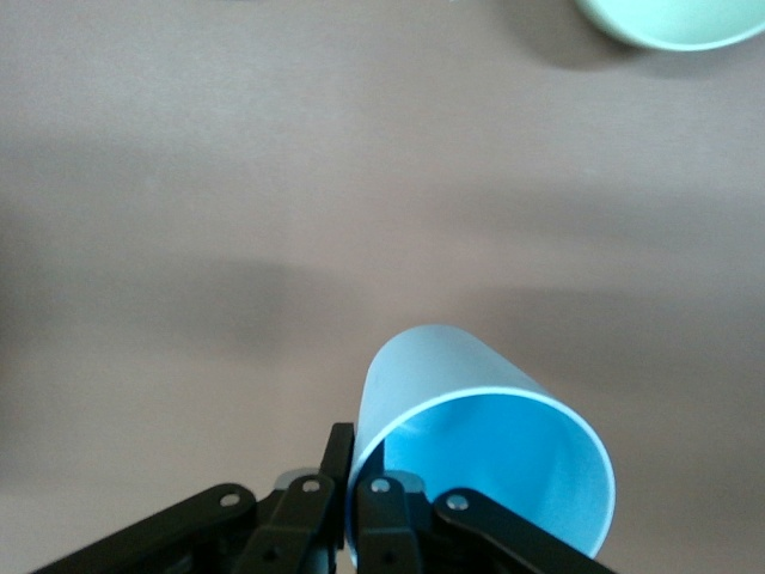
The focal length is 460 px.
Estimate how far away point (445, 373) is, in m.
0.138
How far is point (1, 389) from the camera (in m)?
0.366
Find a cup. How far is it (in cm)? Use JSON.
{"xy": [460, 419], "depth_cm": 21.6}
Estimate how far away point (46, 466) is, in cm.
38.8
